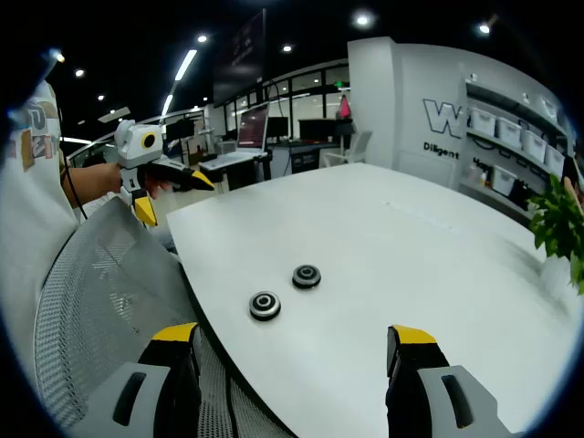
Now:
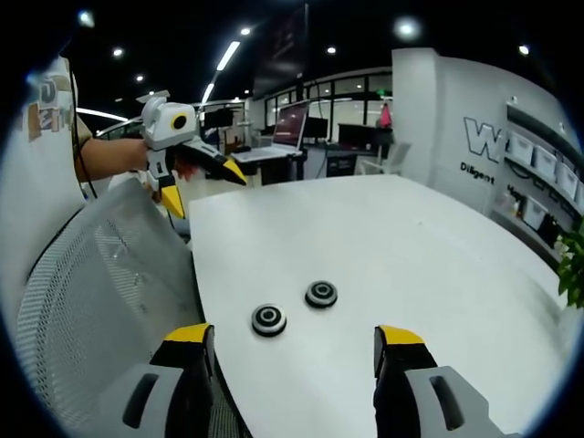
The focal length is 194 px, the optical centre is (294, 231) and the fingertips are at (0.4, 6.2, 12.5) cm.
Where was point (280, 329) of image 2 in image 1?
[275, 312]
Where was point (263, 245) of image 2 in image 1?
[244, 241]
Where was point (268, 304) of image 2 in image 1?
[262, 291]
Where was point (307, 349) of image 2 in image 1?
[302, 327]
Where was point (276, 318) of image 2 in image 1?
[270, 302]
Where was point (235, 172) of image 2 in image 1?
[205, 181]
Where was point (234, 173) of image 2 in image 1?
[203, 182]
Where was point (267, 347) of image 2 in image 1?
[267, 330]
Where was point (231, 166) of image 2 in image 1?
[199, 176]
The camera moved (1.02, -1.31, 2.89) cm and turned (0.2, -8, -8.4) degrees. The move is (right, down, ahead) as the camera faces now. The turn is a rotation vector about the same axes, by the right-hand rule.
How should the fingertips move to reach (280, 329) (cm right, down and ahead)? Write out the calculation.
In image 1: (275, 312)
Lens distortion: too large to triangulate
Estimated depth ≈ 20.6 cm
Right of the camera ≈ -1.7 cm
Down from the camera ≈ 11.5 cm
From the fingertips = (right, down, depth) - fingertips = (-1.7, 11.5, 20.6) - (0.4, 6.2, 12.5) = (-2.1, 5.3, 8.1) cm
If I closed now, would that point be between the fingertips? no
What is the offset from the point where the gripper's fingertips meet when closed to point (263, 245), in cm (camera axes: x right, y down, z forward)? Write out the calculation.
In image 1: (244, 241)
Lens distortion: small
Without the rotation = (244, 241) rotated by (-0.2, 8, 8.4) degrees = (271, 236)
Parallax in y = 236 - 245 = -9 px, too small to triangulate
Estimated depth ≈ 37.9 cm
Right of the camera = (x - centre x) * depth / focal length = (263 - 294) * 37.9 / 194 = -6.1 cm
Down from the camera = (y - centre y) * depth / focal length = (245 - 231) * 37.9 / 194 = 2.7 cm
From the fingertips = (right, down, depth) - fingertips = (-6.1, 2.7, 37.9) - (0.4, 6.2, 12.5) = (-6.5, -3.5, 25.4) cm
If I closed now, would that point be between the fingertips? no
